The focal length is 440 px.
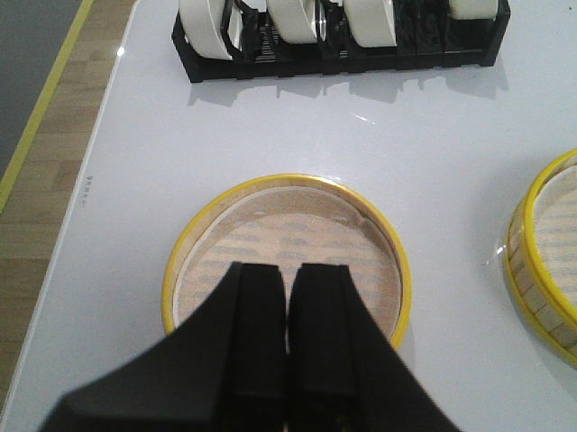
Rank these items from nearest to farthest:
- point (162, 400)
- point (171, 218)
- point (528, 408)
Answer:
point (162, 400) → point (528, 408) → point (171, 218)

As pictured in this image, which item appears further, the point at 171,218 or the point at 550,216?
the point at 171,218

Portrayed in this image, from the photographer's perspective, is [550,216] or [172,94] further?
[172,94]

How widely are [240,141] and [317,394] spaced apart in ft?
1.63

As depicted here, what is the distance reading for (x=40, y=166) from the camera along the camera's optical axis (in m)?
1.67

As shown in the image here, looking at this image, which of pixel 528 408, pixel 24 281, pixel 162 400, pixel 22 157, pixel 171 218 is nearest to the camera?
pixel 162 400

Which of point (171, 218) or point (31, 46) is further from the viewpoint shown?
point (31, 46)

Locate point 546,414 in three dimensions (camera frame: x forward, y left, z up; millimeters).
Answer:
(364, -211, -179)

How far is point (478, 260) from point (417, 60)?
267mm

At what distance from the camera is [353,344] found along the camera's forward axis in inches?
3.28

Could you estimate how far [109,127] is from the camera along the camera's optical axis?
592mm

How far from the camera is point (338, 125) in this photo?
54.7 cm

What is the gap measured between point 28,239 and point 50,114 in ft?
1.86

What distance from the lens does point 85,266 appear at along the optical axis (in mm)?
492

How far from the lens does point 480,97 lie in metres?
0.54

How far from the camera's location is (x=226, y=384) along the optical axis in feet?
0.23

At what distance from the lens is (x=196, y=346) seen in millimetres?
77

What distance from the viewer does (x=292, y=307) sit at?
4.02 inches

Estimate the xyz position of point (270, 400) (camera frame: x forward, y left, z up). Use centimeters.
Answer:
(7.1, 0.3, -3.3)

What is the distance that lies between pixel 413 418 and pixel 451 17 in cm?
57.1

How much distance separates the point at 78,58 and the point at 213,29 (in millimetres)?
1685

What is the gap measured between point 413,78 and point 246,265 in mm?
513

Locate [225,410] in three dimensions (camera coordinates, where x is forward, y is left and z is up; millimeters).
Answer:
(71, 10, -34)
